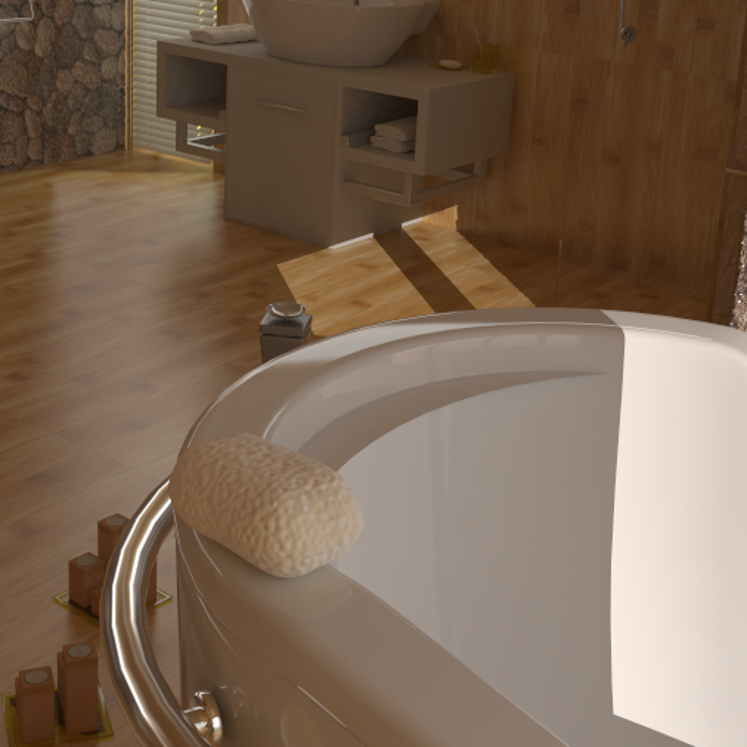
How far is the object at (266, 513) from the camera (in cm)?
104.0
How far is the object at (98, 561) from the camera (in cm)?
218.2
